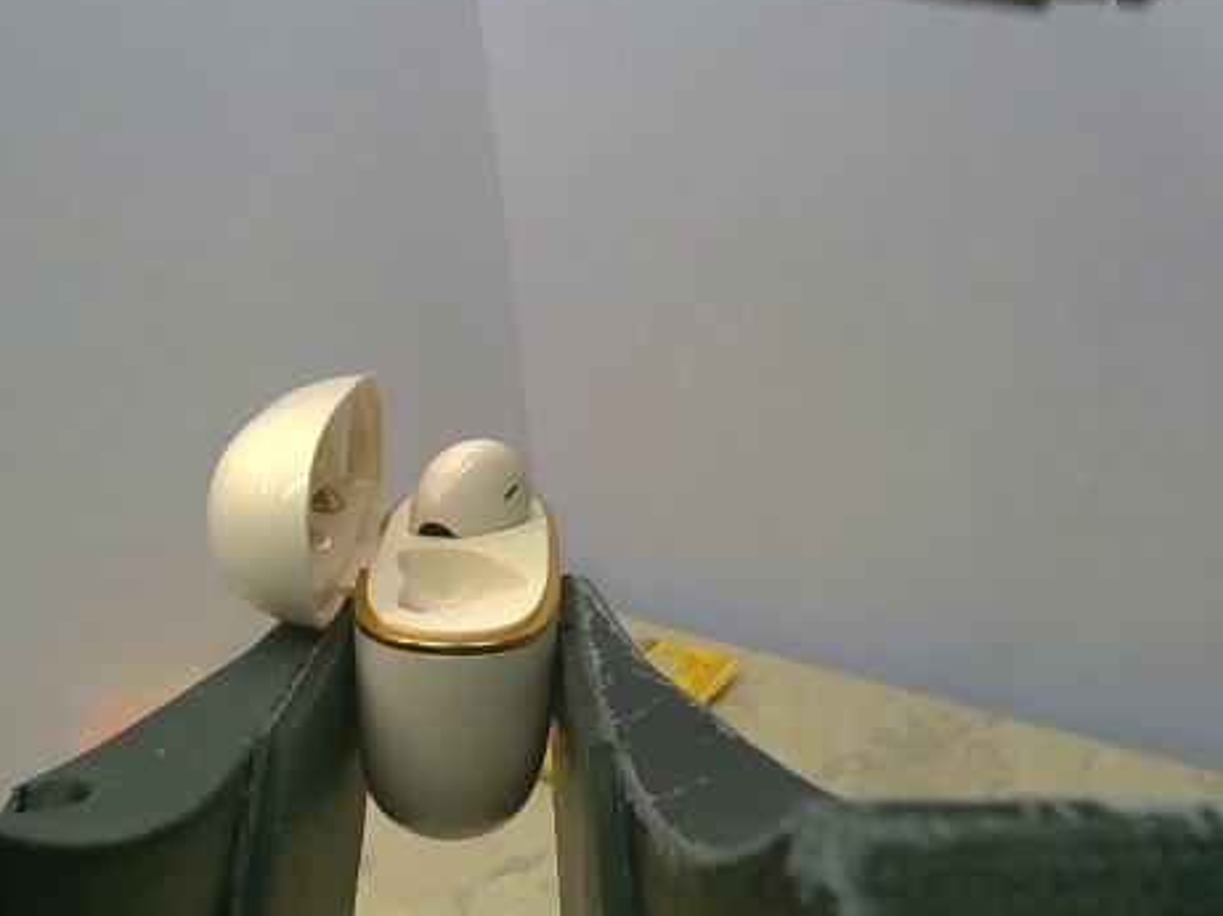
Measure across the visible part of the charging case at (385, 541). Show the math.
True span ≈ 5.2 cm
Edge pixels: (288, 396), (538, 769)
Apparent span = sqrt((538 - 288)^2 + (769 - 396)^2) = 449 px
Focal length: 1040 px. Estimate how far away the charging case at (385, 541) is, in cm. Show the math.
Distance from the camera = focal length * true span / apparent span = 1040 * 5.2 / 449 = 12.0 cm
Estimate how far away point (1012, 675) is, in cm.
72.1
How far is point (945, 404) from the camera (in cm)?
70.3
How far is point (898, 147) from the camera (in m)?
0.68
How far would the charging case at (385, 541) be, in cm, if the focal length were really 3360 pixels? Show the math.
Distance from the camera = focal length * true span / apparent span = 3360 * 5.2 / 449 = 38.9 cm
